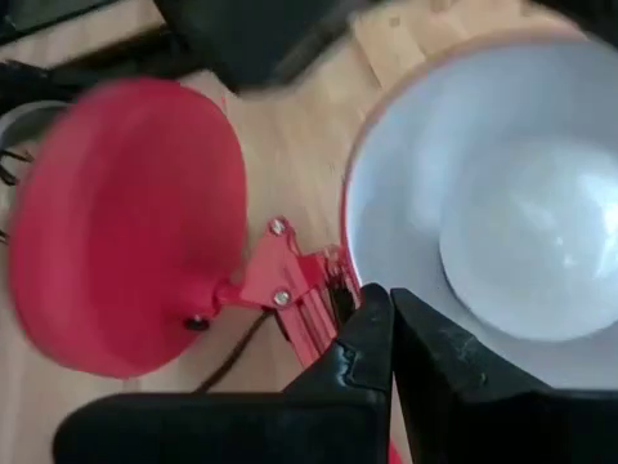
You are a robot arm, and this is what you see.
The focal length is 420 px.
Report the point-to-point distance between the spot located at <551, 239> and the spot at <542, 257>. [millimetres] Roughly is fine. In the real scene, the spot located at <551, 239> and the spot at <542, 257> are separated by 6 millimeters, point to point.
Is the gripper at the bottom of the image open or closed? The gripper appears to be closed.
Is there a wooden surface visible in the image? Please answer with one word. Yes
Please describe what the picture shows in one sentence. The picture shows a red, dome-shaped lamp head with a jointed arm beside a round, white-interior object containing a smaller rounded white form, on a light wooden surface with black gripper parts in the foreground.
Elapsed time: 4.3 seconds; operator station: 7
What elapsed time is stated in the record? The stated elapsed time is 4.3 seconds.
